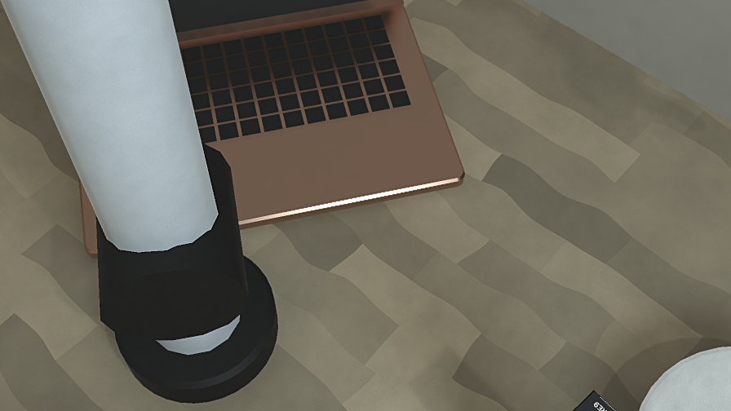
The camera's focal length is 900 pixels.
Looking at point (195, 77) and point (468, 391), the one further back is point (195, 77).
The z-distance from the camera to point (560, 126) is 0.794 meters.
The distance between the lens and point (175, 183) is 0.476 meters.
Point (375, 128) is at a depth of 0.777 meters.
The distance from the camera to point (11, 50) is 0.842 meters.
